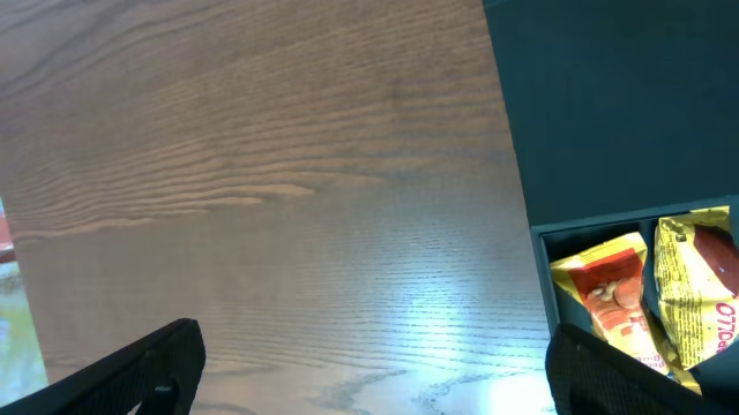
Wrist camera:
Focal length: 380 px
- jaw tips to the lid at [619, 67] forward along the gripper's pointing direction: 17.7 cm
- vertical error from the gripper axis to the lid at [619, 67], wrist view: Up 4.9 cm
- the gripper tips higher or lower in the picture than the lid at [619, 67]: Lower
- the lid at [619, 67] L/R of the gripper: Right
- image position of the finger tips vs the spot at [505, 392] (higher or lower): Higher
